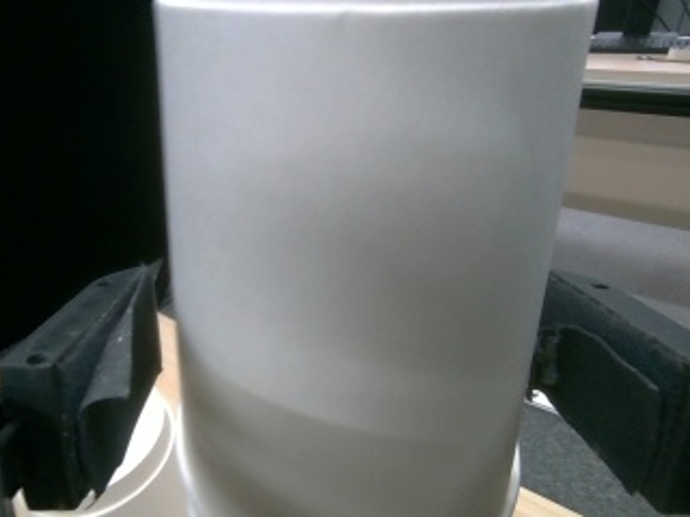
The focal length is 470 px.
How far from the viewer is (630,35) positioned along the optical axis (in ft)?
5.37

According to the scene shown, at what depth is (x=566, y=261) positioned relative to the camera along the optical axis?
1.92 m

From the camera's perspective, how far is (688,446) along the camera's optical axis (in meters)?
0.07

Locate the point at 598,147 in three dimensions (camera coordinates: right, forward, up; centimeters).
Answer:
(72.6, 142.4, 32.1)

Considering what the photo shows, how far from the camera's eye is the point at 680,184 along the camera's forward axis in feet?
4.46

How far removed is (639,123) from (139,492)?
152.6 cm

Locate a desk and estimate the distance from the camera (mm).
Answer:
(667,138), 1323 mm

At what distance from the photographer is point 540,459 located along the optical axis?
3.772 ft

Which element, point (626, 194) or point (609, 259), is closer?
point (626, 194)

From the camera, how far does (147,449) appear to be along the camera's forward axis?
0.570 feet

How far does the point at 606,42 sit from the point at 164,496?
1869 millimetres

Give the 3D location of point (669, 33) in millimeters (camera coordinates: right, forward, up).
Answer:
(1038, 1612, 726)

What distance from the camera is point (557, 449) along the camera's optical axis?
1173 millimetres

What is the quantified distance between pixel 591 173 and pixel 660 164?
0.17 m

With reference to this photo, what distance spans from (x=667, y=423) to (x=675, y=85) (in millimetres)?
1057

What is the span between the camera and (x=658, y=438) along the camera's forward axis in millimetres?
72

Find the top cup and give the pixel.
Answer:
(361, 235)
